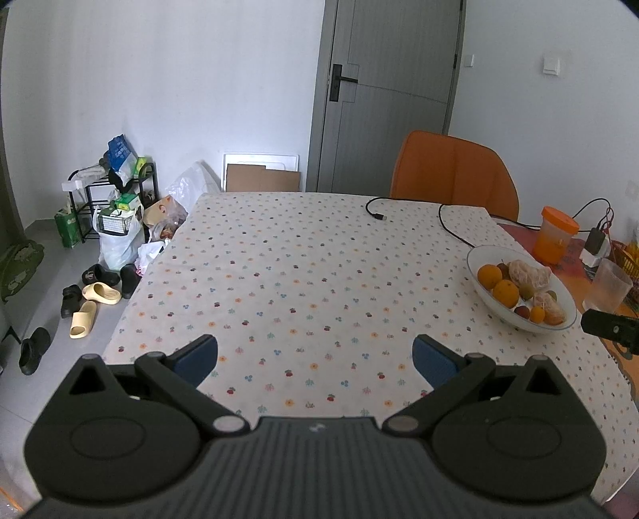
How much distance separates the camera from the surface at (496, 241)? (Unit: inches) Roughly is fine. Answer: 23 in
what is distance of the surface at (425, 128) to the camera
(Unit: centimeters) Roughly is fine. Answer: 169 cm
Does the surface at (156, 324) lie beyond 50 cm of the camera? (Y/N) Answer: N
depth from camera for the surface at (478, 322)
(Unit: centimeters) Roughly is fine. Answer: 35 cm
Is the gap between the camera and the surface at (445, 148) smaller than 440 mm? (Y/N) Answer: N
